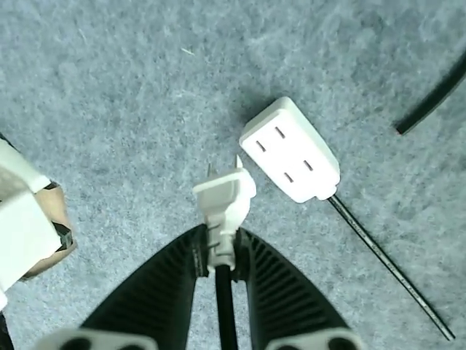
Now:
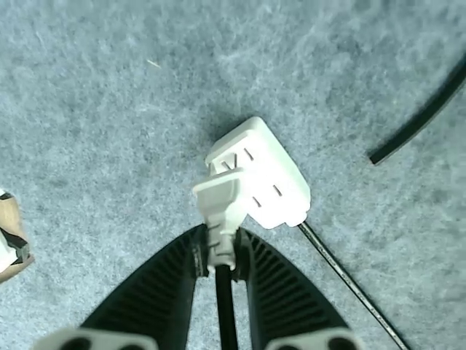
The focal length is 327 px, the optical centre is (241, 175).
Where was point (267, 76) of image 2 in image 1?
[295, 55]
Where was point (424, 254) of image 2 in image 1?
[453, 222]
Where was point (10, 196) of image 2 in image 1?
[56, 185]
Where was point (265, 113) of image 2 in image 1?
[294, 92]
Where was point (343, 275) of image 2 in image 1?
[373, 246]
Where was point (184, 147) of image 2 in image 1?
[217, 130]
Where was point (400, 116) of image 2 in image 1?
[425, 85]
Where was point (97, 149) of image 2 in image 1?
[136, 137]
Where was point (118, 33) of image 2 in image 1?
[154, 24]
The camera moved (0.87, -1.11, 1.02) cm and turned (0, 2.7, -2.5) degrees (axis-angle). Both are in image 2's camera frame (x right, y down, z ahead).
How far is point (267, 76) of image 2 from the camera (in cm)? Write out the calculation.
Match in image 1: (295, 55)
Lens distortion: small
Without the rotation = (295, 55) rotated by (0, -2.7, 2.5) degrees = (284, 58)
Parallax in y = 58 − 76 = -18 px
Pixels from centre = 58 − 175 = -117 px
Depth = (focal length × move down − pixels from centre × move ahead) ÷ parallax = (327 × (-1.11) − (-117) × 1.02) ÷ (-18) = (-362.97 − (-119.34)) ÷ (-18) = -243.63 ÷ (-18) = 13.5 cm
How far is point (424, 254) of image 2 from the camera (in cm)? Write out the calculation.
Match in image 1: (453, 222)
Lens distortion: small
Without the rotation = (453, 222) rotated by (0, -2.7, 2.5) degrees = (430, 229)
Parallax in y = 229 − 254 = -25 px
Pixels from centre = 229 − 175 = 54 px
Depth = (focal length × move down − pixels from centre × move ahead) ÷ parallax = (327 × (-1.11) − 54 × 1.02) ÷ (-25) = (-362.97 − 55.08) ÷ (-25) = -418.05 ÷ (-25) = 16.7 cm
